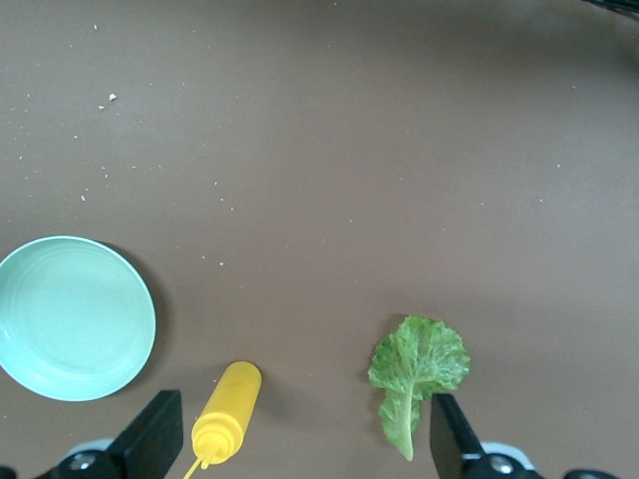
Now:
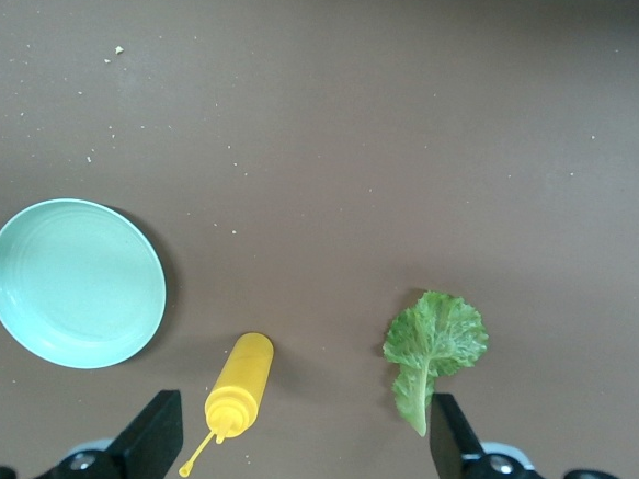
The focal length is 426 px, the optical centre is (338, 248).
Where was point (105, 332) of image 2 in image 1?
[97, 364]
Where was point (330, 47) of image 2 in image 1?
[308, 90]
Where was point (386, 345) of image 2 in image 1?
[371, 370]
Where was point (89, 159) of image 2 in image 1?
[83, 198]
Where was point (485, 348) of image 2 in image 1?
[467, 370]
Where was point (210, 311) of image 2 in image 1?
[199, 341]
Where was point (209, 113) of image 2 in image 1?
[197, 152]
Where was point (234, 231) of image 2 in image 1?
[221, 263]
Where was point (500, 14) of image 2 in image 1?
[464, 56]
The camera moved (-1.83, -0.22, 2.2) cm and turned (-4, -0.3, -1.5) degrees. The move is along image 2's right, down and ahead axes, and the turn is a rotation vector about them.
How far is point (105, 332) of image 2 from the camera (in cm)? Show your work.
In image 1: (97, 364)
Lens distortion: small
With the camera's turn undone = (97, 364) rotated by (4, 0.3, 1.5) degrees = (101, 326)
Parallax in y = 326 − 332 = -6 px, too small to triangulate
Depth ≈ 50.7 cm
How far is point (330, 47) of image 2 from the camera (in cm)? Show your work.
In image 1: (308, 90)
Lens distortion: small
With the camera's turn undone = (308, 90) rotated by (4, 0.3, 1.5) degrees = (314, 55)
Parallax in x = 314 − 330 = -16 px
Pixels from centre = 314 − 338 = -24 px
Depth = (focal length × move right − pixels from centre × move ahead) ÷ parallax = (426 × (-1.83) − (-24) × 2.2) ÷ (-16) = (-779.58 − (-52.8)) ÷ (-16) = -726.78 ÷ (-16) = 45.4 cm
